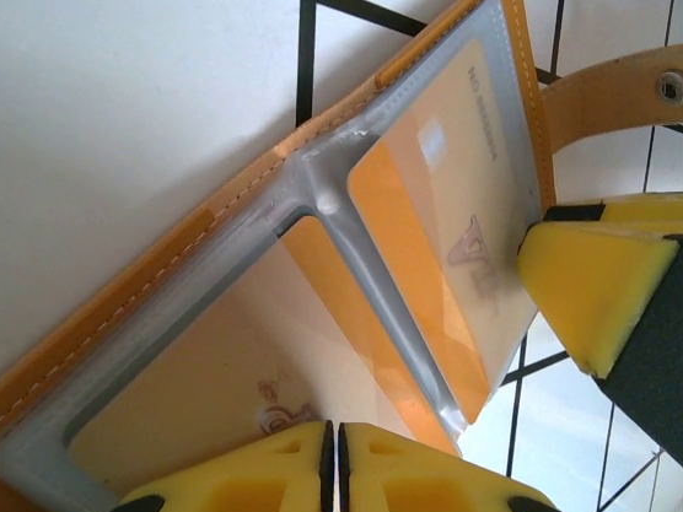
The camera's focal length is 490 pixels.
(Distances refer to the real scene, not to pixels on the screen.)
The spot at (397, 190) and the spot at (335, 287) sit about 0.023 meters from each other.
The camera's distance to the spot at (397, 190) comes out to 0.097 meters.
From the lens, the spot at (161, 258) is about 0.080 meters away.
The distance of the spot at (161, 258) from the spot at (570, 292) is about 0.091 meters.
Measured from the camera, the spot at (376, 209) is 0.094 meters away.
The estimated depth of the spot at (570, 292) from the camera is 0.115 meters.
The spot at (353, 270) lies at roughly 0.094 meters from the camera.
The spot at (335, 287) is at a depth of 0.092 meters.
